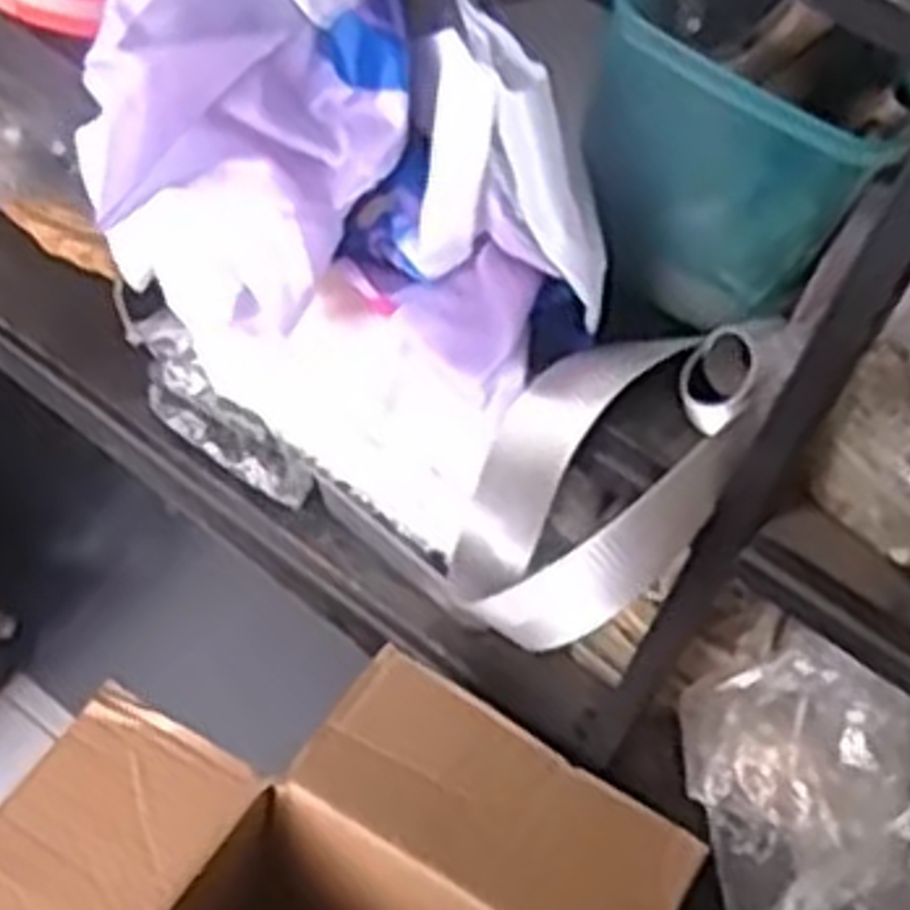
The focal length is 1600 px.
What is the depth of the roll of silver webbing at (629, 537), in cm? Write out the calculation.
Edges: (719, 328), (540, 652)
Actual span ≈ 16.8 cm
Span in the image = √((719 − 540)² + (652 − 328)²) = 370 px
Distance = focal length × actual span ÷ span in the image = 1600 × 16.8 ÷ 370 = 72.6 cm
